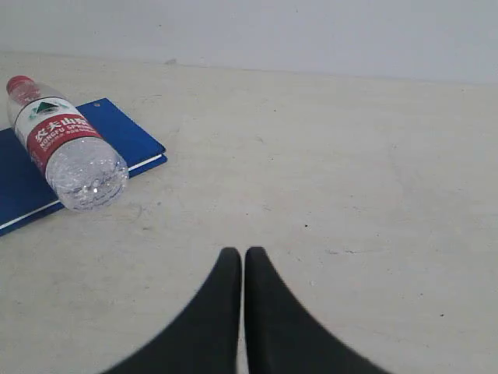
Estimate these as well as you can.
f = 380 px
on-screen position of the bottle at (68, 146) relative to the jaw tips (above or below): above
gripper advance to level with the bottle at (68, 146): 0.209 meters
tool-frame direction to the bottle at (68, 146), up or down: down
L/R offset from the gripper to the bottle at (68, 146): left by 0.146 meters
